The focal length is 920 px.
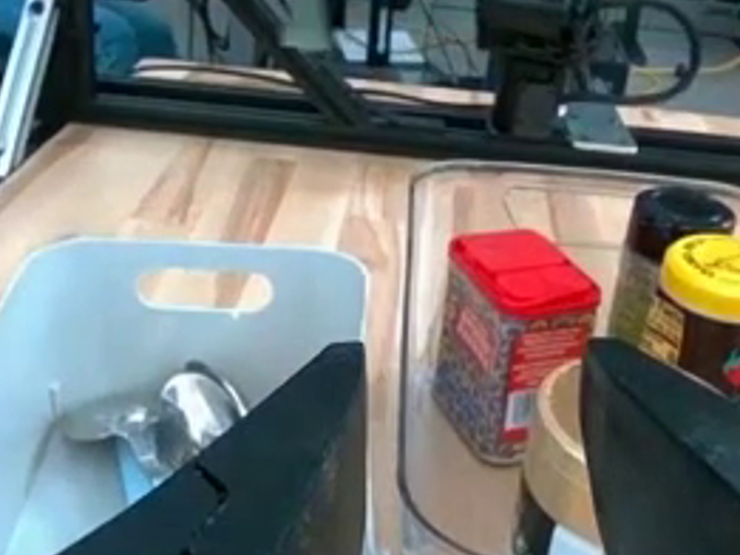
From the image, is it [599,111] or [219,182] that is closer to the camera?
[219,182]

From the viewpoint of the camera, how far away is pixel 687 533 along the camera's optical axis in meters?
0.084

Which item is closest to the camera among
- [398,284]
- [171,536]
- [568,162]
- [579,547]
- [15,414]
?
[171,536]

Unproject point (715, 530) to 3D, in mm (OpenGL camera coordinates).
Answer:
(29, -21, -78)

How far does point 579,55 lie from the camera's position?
2.189 feet

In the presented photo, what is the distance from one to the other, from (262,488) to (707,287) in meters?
0.296

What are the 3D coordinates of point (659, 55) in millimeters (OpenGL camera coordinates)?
(1232, 947, -3875)

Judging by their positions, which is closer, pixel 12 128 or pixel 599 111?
pixel 12 128

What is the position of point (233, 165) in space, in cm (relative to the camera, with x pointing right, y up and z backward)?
(-9.9, 8.2, -68.5)

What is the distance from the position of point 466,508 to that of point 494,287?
9.2 cm

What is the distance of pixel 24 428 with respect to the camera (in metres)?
0.370

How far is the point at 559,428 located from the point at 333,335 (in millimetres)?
170

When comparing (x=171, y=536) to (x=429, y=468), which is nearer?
(x=171, y=536)

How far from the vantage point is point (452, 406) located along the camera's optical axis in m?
0.429

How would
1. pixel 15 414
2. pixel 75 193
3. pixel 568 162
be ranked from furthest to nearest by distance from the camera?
pixel 568 162
pixel 75 193
pixel 15 414

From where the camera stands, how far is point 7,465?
354 millimetres

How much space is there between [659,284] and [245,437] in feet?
1.004

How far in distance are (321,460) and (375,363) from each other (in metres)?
0.398

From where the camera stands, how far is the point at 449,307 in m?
0.418

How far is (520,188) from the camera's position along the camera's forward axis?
0.678 meters

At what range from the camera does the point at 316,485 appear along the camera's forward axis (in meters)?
0.074

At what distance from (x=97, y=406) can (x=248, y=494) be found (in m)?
0.360

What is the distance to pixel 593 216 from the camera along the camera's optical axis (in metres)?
0.646
